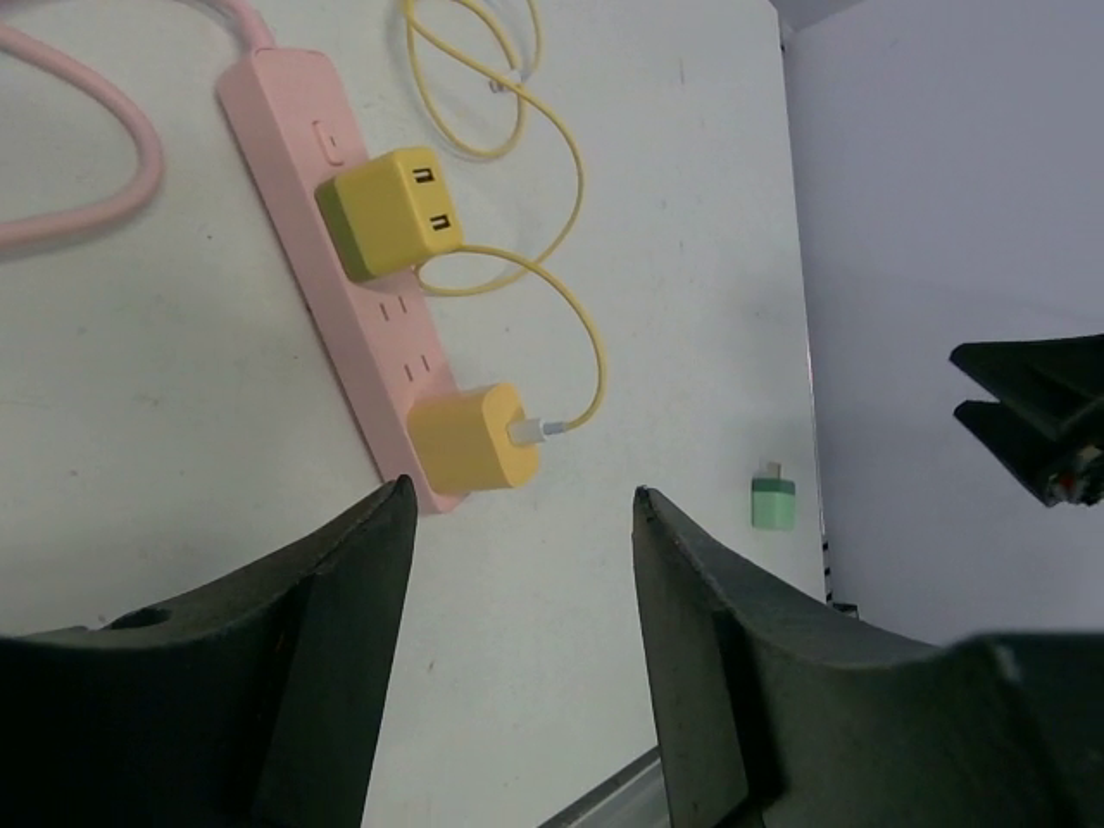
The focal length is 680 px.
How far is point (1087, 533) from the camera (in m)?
0.65
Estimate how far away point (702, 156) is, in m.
0.59
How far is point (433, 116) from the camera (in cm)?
34.8
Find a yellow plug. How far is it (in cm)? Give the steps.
Location: (388, 211)
Edge pixels: (331, 237), (448, 191)
Size in pixels = sqrt((448 - 331)^2 + (237 - 191)^2) = 126 px
Actual size ≈ 5.1 cm
Depth = focal length * actual size / size in pixels = 680 * 5.1 / 126 = 27.5 cm
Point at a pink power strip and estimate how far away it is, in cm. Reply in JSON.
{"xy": [288, 112], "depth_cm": 26.0}
